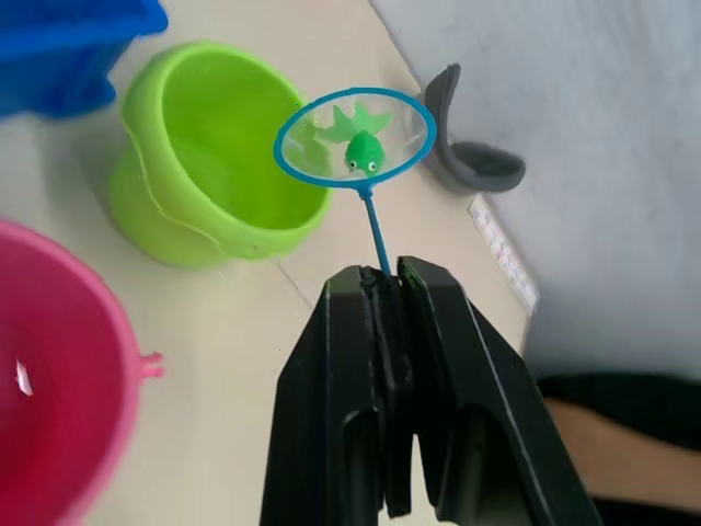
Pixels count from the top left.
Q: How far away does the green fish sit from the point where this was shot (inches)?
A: about 7.5 inches
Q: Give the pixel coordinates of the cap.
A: I don't see the cap anywhere in the frame.
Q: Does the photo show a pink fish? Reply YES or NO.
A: NO
